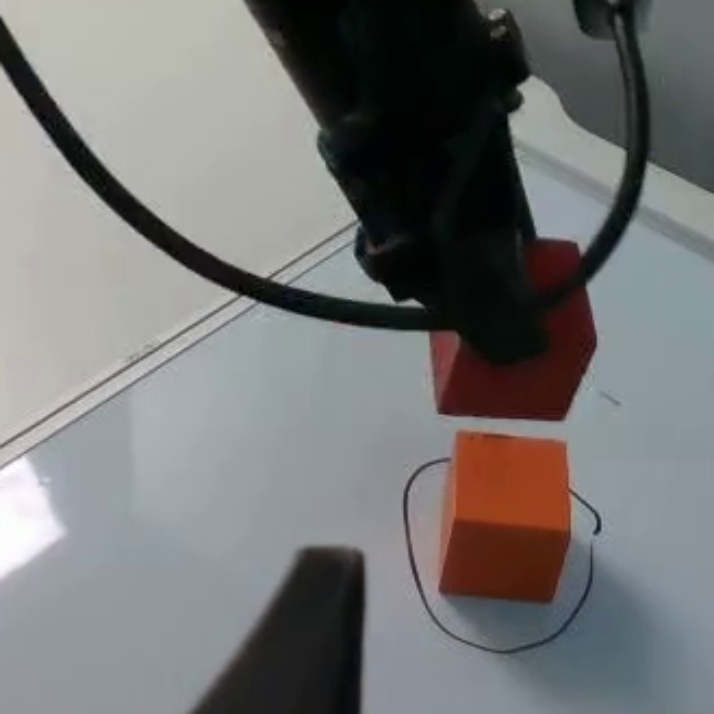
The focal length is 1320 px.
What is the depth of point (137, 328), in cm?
68.2
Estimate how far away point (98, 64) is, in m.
0.873
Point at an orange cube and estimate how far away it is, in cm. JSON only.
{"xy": [504, 521], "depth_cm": 52.8}
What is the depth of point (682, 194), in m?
0.817
